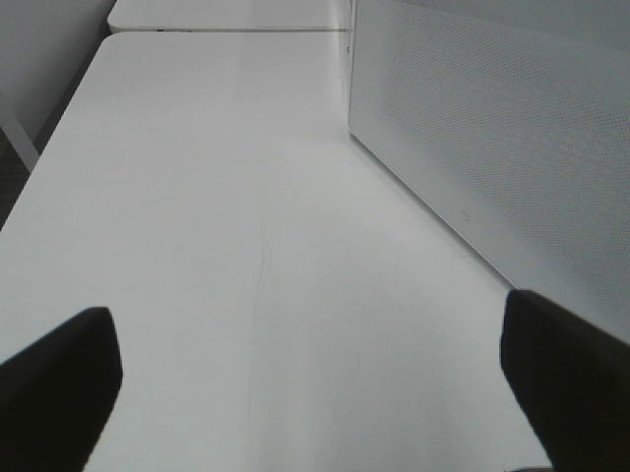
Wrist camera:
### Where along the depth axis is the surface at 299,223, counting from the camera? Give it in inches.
18.5 inches or so.

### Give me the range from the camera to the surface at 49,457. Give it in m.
The camera is 0.091 meters from the surface at 49,457.

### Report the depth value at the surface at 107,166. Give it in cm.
52.8 centimeters or so.

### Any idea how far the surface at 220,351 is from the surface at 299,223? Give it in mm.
143 millimeters or so.

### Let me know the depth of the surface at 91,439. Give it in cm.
Depth: 10.6 centimeters.

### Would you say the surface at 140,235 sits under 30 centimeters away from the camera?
No

